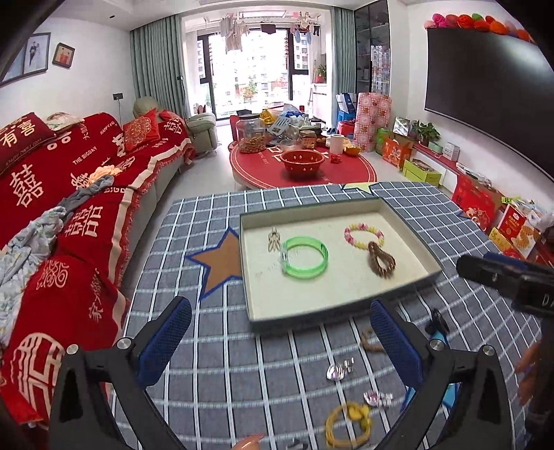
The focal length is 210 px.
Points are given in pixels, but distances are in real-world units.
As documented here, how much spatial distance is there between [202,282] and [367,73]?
332.4cm

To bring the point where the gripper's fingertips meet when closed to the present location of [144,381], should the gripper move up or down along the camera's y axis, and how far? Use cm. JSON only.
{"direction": "down", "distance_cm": 1.8}

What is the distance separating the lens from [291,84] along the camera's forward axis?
3689 mm

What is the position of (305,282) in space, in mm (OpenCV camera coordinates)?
(35, 63, 287)

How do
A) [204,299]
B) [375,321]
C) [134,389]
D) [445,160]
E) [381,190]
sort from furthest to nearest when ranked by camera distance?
1. [445,160]
2. [381,190]
3. [204,299]
4. [375,321]
5. [134,389]

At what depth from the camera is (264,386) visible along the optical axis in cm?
18.5

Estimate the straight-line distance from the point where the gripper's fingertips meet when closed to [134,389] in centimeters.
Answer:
10.0

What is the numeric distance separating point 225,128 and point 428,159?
3.53m

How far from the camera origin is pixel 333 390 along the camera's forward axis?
0.578ft

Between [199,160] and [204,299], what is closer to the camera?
[204,299]

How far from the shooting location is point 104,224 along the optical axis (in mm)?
683

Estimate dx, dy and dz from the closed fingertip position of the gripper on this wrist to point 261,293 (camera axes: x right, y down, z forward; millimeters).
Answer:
(-24, 40, 147)

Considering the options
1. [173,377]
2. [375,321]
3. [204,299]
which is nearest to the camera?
[375,321]

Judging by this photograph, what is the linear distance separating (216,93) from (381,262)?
468.6cm

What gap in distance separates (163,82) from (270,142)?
2.53 meters

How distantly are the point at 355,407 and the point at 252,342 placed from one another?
0.14m

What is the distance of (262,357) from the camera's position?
212 mm

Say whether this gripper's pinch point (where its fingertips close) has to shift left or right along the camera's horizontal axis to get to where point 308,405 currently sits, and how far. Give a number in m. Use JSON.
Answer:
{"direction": "right", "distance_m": 0.029}

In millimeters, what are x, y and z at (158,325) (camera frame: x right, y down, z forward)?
(-53, 39, 77)

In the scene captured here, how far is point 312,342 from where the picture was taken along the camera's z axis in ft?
0.73

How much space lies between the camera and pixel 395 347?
75 millimetres

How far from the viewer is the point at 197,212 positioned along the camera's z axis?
1.466 feet

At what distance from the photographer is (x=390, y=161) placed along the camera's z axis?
204.5 cm

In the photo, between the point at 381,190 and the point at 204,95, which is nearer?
the point at 381,190

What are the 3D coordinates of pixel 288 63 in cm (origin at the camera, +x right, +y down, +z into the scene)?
(18.8, -360.6, 336.6)

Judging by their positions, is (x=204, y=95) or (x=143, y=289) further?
(x=204, y=95)

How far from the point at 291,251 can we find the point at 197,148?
2.28 m
